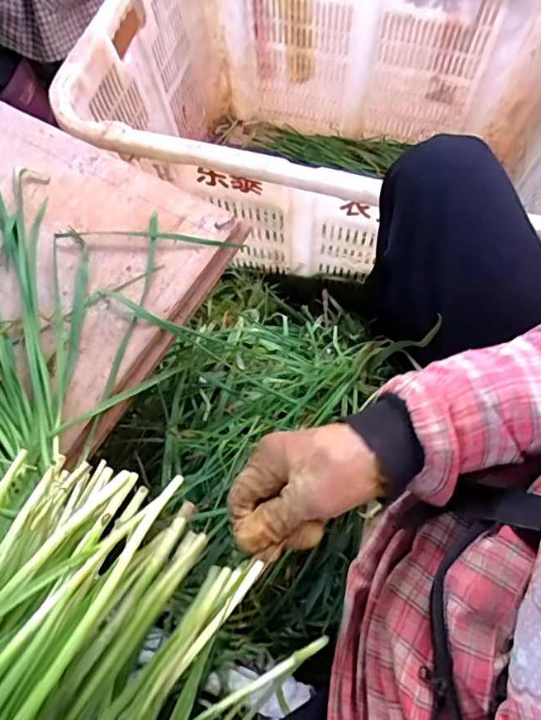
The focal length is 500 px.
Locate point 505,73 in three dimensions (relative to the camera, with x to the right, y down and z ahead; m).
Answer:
(0.395, -0.482, 0.819)

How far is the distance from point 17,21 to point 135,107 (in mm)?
242

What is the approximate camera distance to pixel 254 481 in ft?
1.017

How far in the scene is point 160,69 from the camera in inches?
32.87

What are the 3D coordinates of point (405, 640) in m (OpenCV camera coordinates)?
(0.090, 0.187, 0.330)

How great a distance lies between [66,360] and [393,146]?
2.644 ft

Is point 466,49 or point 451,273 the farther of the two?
point 466,49

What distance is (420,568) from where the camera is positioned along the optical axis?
0.354 metres

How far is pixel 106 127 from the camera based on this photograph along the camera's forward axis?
1.959 ft

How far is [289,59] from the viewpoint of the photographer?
918 millimetres

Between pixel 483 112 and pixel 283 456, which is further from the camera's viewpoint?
pixel 483 112

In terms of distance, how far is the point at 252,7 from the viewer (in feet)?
2.800

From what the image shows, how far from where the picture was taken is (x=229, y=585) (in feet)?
0.952

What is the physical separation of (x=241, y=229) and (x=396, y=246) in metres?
0.156

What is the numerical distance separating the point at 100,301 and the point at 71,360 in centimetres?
6.3

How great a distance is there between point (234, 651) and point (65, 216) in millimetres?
495

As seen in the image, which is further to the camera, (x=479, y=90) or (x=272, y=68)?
(x=272, y=68)

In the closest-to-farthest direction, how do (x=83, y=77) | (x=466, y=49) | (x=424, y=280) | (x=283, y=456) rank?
(x=283, y=456)
(x=424, y=280)
(x=83, y=77)
(x=466, y=49)

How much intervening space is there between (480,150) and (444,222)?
6.8 centimetres

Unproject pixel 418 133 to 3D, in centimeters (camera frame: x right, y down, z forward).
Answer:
(29.4, -45.1, 97.6)

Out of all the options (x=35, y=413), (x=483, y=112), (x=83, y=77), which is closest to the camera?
(x=35, y=413)

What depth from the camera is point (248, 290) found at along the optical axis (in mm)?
765

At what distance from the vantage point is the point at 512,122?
33.68 inches
